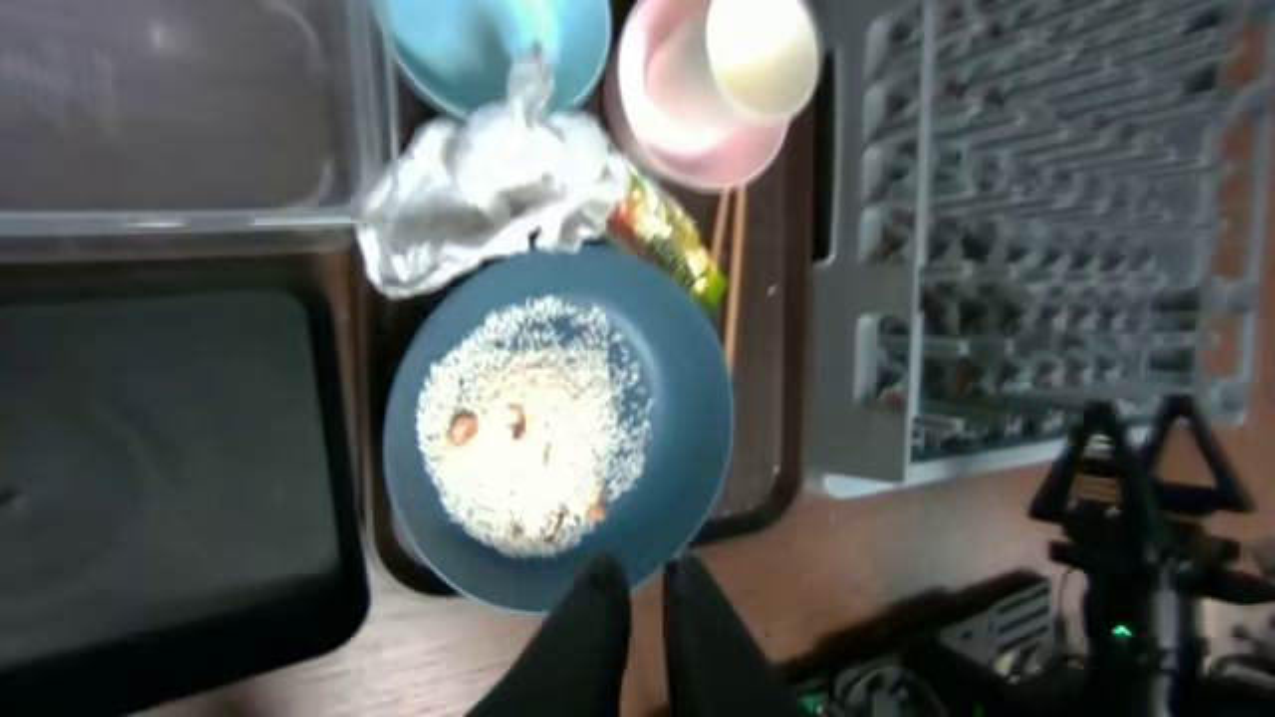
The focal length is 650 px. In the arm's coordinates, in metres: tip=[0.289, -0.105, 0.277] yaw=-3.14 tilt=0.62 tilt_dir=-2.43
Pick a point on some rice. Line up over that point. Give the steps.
Rice: at (530, 431)
Where the gripper would land: (391, 392)
Gap right in the picture ≈ 0.081 m
Gap up in the picture ≈ -0.029 m
Picture right, in the arm's axes = (cos(yaw), sin(yaw)) = (cos(-3.14), sin(-3.14)) = (-1.000, -0.002)
Picture up, in the arm's axes = (-sin(yaw), cos(yaw)) = (0.002, -1.000)
Move = gap right × picture right + gap up × picture up = 0.081 × (-1.000, -0.002) + (-0.029) × (0.002, -1.000) = (-0.081, 0.029) m
New position = tip + move = (0.289, -0.105) + (-0.081, 0.029) = (0.208, -0.076) m
Distance to move = √((-0.081)² + 0.029²) = 0.086 m
Lined up before moving (within 0.02 m)? 0.086 ≥ 0.02, so no
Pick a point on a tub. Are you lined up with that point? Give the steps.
Tub: at (200, 100)
Where the gripper would land: (391, 392)
Gap right in the picture ≈ -0.079 m
Gap up in the picture ≈ 0.137 m
Picture right, in the arm's axes = (cos(yaw), sin(yaw)) = (cos(-3.14), sin(-3.14)) = (-1.000, -0.002)
Picture up, in the arm's axes = (-sin(yaw), cos(yaw)) = (0.002, -1.000)
Move = gap right × picture right + gap up × picture up = -0.079 × (-1.000, -0.002) + 0.137 × (0.002, -1.000) = (0.079, -0.137) m
New position = tip + move = (0.289, -0.105) + (0.079, -0.137) = (0.368, -0.242) m
Distance to move = √(0.079² + (-0.137)²) = 0.158 m
Lined up (within 0.02 m)? 0.158 ≥ 0.02, so no
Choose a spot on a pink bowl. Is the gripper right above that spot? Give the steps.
Pink bowl: at (668, 120)
Where the gripper would land: (391, 392)
Gap right in the picture ≈ 0.152 m
Gap up in the picture ≈ 0.154 m
Picture right, in the arm's axes = (cos(yaw), sin(yaw)) = (cos(-3.14), sin(-3.14)) = (-1.000, -0.002)
Picture up, in the arm's axes = (-sin(yaw), cos(yaw)) = (0.002, -1.000)
Move = gap right × picture right + gap up × picture up = 0.152 × (-1.000, -0.002) + 0.154 × (0.002, -1.000) = (-0.152, -0.154) m
New position = tip + move = (0.289, -0.105) + (-0.152, -0.154) = (0.137, -0.259) m
Distance to move = √((-0.152)² + (-0.154)²) = 0.216 m
Lined up (within 0.02 m)? 0.216 ≥ 0.02, so no
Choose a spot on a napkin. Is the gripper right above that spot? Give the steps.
Napkin: at (489, 190)
Where the gripper would land: (391, 392)
Gap right in the picture ≈ 0.044 m
Gap up in the picture ≈ 0.101 m
Picture right, in the arm's axes = (cos(yaw), sin(yaw)) = (cos(-3.14), sin(-3.14)) = (-1.000, -0.002)
Picture up, in the arm's axes = (-sin(yaw), cos(yaw)) = (0.002, -1.000)
Move = gap right × picture right + gap up × picture up = 0.044 × (-1.000, -0.002) + 0.101 × (0.002, -1.000) = (-0.044, -0.101) m
New position = tip + move = (0.289, -0.105) + (-0.044, -0.101) = (0.245, -0.206) m
Distance to move = √((-0.044)² + (-0.101)²) = 0.110 m
Lined up (within 0.02 m)? 0.110 ≥ 0.02, so no
